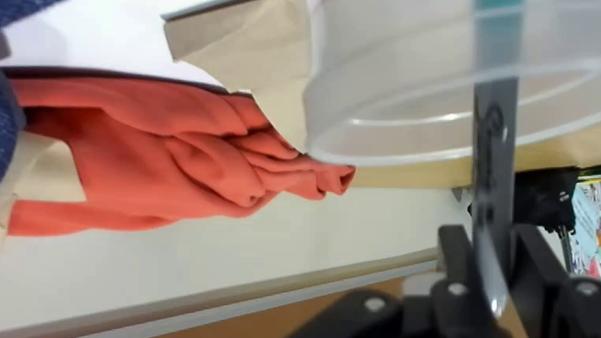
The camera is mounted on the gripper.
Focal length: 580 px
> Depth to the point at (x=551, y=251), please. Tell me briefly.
The camera is separated from the point at (x=551, y=251) by 14.1 centimeters.
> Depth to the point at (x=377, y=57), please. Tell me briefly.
The camera is separated from the point at (x=377, y=57) by 12.7 centimeters.
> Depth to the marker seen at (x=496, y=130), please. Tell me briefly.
The camera is separated from the marker seen at (x=496, y=130) by 14.0 centimeters.
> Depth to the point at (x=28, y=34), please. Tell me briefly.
The camera is separated from the point at (x=28, y=34) by 32.9 centimeters.
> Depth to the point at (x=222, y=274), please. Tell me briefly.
The camera is separated from the point at (x=222, y=274) by 87.9 centimeters.
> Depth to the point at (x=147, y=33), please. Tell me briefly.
The camera is separated from the point at (x=147, y=33) by 34.5 centimeters.
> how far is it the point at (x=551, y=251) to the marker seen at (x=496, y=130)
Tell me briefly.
The distance separating the point at (x=551, y=251) and the marker seen at (x=496, y=130) is roughly 3.5 centimeters.
